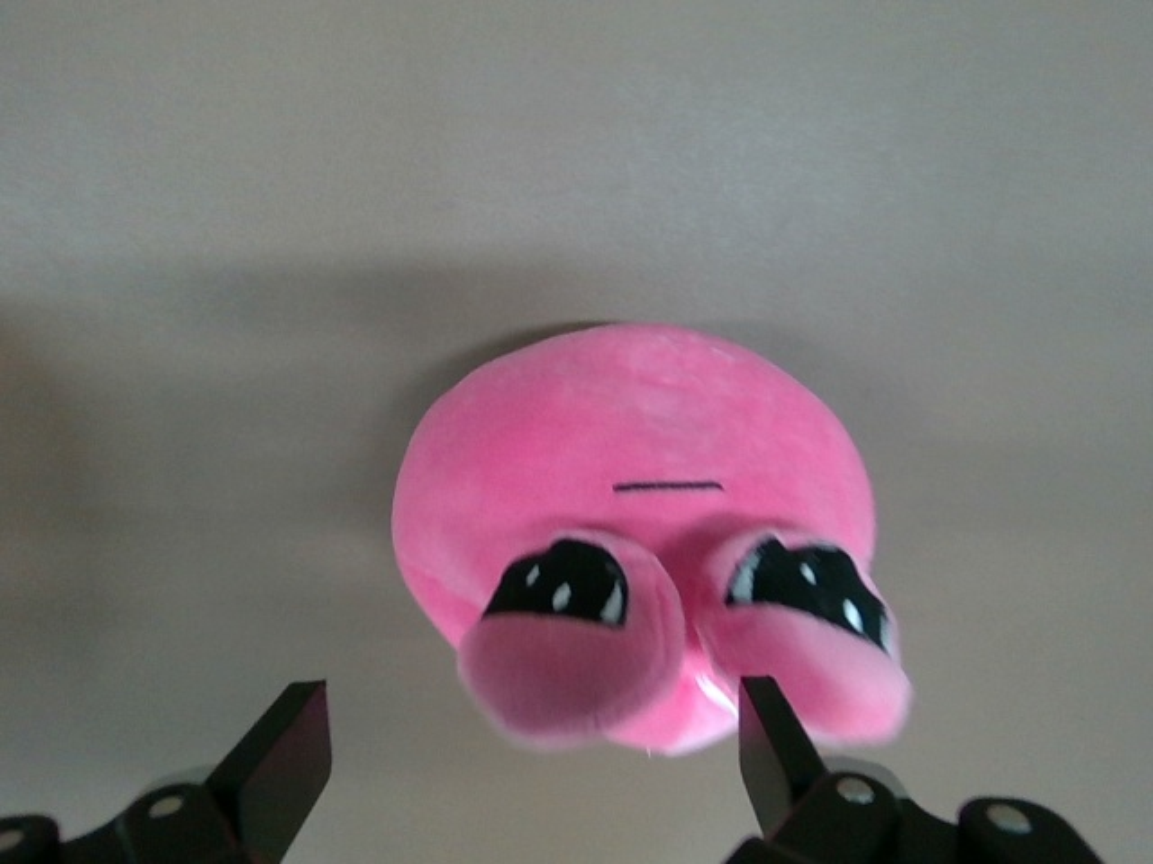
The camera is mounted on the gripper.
1. Can I get the width of the pink toy?
a: 0.30 m
b: 0.18 m
b
2. Depth to the pink toy, please.
a: 0.22 m
b: 0.10 m
a
